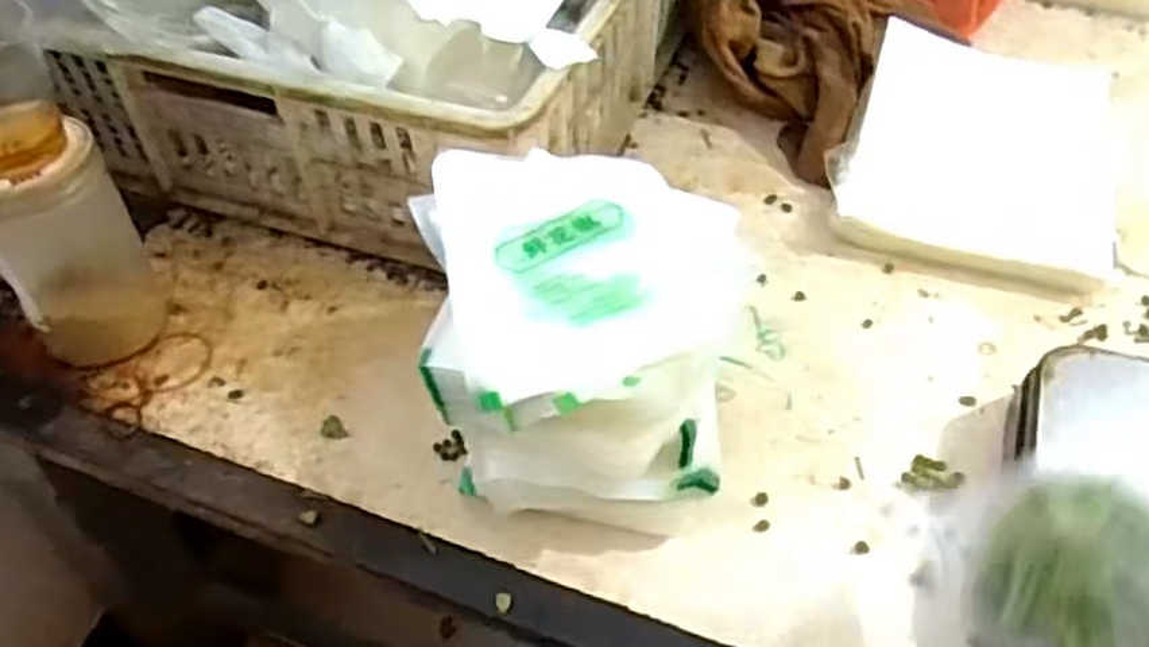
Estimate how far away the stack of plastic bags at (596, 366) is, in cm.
47.9
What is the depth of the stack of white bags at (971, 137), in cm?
64.1
